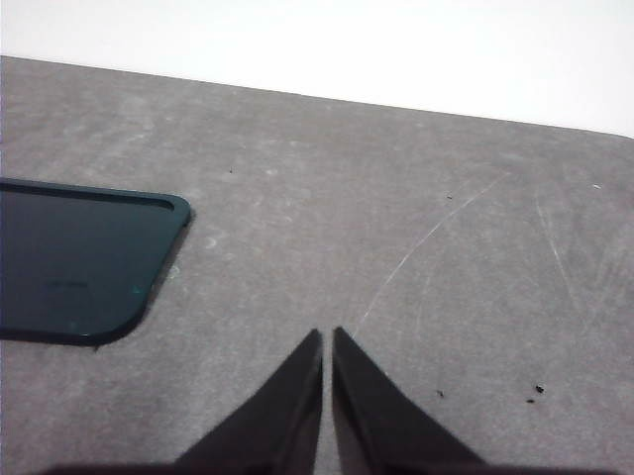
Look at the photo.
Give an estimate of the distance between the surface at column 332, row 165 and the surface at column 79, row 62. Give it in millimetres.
The estimated distance from the surface at column 79, row 62 to the surface at column 332, row 165 is 432 millimetres.

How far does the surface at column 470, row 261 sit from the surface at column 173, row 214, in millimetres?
A straight line from the surface at column 173, row 214 to the surface at column 470, row 261 would be 243 millimetres long.

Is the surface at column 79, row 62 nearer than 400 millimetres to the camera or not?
no

